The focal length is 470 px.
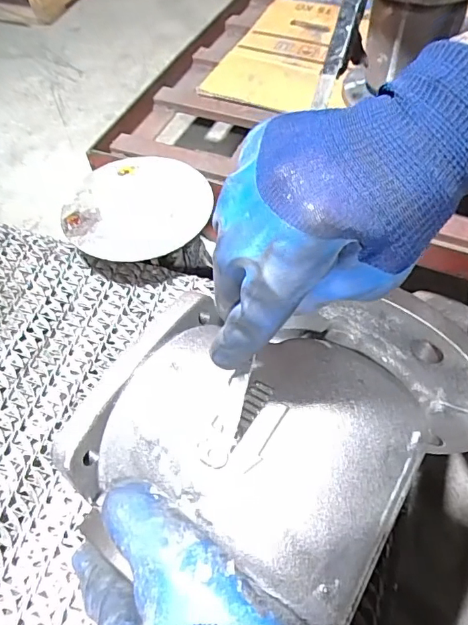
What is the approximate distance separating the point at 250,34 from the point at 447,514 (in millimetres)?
926

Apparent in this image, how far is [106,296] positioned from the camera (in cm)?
51.5

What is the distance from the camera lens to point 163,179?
1.843 ft

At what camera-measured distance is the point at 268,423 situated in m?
0.256

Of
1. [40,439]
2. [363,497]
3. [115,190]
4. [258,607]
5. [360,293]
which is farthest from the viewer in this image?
[115,190]

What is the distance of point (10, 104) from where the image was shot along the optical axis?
43.19 inches

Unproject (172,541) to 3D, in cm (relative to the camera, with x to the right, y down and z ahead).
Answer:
(-2.4, 8.7, 18.0)

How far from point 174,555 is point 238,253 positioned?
0.406 ft

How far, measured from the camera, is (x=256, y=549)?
223 millimetres

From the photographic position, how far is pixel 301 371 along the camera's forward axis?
277mm

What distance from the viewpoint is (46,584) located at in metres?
0.360

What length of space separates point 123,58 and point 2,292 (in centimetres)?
89.9

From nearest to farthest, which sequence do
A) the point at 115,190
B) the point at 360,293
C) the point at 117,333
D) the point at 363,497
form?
1. the point at 360,293
2. the point at 363,497
3. the point at 117,333
4. the point at 115,190

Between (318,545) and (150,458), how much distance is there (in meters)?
0.099

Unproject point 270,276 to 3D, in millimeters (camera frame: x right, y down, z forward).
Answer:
(16, -15, 201)

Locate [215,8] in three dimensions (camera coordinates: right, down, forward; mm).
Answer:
(-56, -894, 1392)

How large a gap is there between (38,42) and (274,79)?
74.1 cm

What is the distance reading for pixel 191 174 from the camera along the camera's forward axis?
569 millimetres

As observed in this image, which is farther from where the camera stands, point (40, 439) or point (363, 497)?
point (40, 439)

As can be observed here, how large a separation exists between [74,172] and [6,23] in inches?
25.07

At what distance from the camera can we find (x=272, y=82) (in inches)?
34.12

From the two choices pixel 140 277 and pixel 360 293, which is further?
pixel 140 277

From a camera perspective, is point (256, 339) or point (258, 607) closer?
point (258, 607)
